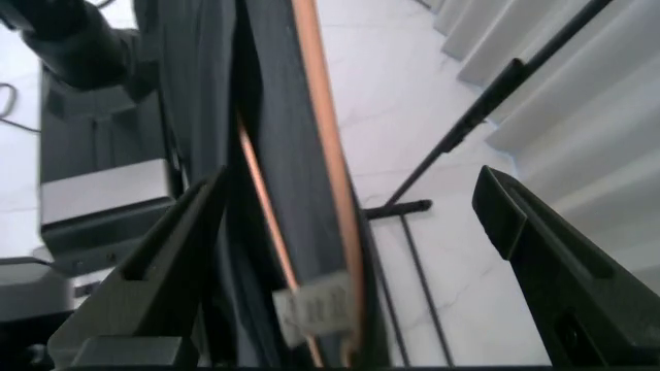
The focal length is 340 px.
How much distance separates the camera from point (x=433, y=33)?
171.3 centimeters
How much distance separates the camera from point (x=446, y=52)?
167.1 centimeters
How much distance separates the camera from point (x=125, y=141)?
40.3 centimeters
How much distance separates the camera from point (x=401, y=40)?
165.4 centimeters
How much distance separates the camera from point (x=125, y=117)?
41.5 centimeters
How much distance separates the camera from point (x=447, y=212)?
130.4 centimeters
